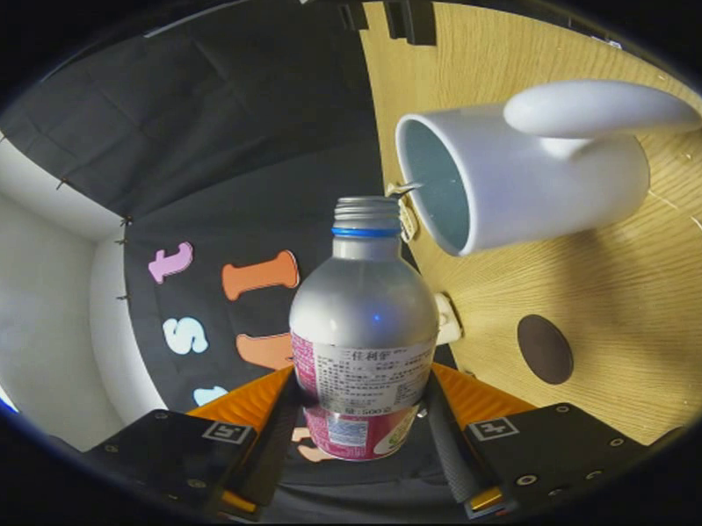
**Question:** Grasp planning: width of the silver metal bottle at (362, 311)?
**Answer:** 57 millimetres wide.

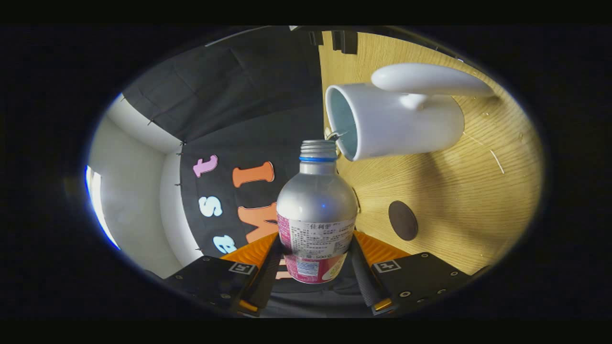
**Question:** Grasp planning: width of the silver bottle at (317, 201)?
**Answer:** 57 millimetres wide.

